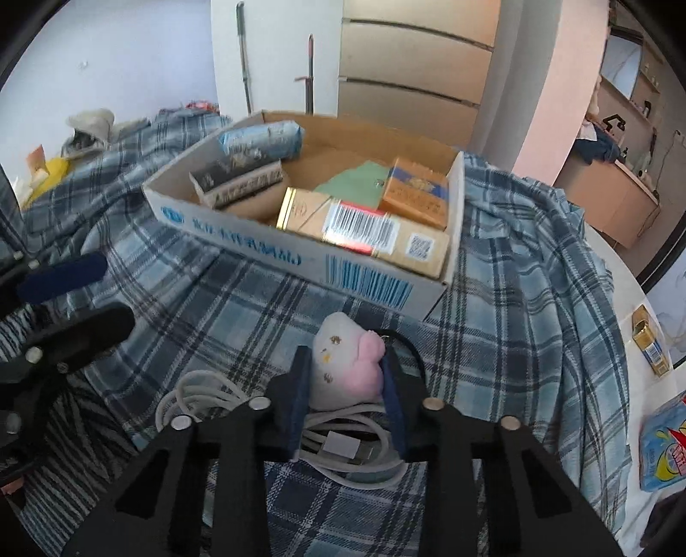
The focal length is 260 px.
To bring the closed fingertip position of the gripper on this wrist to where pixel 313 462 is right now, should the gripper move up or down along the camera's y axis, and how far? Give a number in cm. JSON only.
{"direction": "down", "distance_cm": 4.2}

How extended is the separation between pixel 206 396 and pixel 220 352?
2.8 centimetres

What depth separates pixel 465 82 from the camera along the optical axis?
627mm

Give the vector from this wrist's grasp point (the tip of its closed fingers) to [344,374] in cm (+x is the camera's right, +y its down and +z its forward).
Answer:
(0.0, 0.0, -2.5)

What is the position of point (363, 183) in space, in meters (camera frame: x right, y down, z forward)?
(0.019, -0.092, 0.224)

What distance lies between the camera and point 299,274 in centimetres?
16.5

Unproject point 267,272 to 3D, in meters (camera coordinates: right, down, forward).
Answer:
(-0.050, -0.009, 0.170)

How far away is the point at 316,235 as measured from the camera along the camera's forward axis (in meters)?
0.130

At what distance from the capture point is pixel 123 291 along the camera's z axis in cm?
14.9

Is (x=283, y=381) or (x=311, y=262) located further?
(x=311, y=262)

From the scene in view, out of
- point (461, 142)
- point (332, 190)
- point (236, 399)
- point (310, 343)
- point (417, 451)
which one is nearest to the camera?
point (417, 451)

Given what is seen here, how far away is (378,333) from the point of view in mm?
147

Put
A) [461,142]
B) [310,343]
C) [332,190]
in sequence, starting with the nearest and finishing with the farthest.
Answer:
[310,343]
[332,190]
[461,142]

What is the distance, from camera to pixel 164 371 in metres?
0.122

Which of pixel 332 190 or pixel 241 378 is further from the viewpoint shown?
pixel 332 190

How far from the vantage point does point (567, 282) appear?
0.154 metres

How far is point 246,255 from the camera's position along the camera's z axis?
0.172 m

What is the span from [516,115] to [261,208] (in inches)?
50.35

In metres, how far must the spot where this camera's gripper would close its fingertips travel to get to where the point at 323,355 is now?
0.021

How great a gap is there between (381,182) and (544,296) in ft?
0.564

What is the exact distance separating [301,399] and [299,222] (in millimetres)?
86

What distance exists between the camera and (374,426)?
10.8cm

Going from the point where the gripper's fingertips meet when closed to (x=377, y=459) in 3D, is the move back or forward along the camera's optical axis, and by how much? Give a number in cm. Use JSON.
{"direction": "back", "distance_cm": 2.9}

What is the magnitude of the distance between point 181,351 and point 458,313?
17.4 cm

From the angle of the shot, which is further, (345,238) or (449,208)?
(449,208)

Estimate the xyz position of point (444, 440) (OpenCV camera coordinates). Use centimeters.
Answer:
(2.9, 4.3, 6.0)
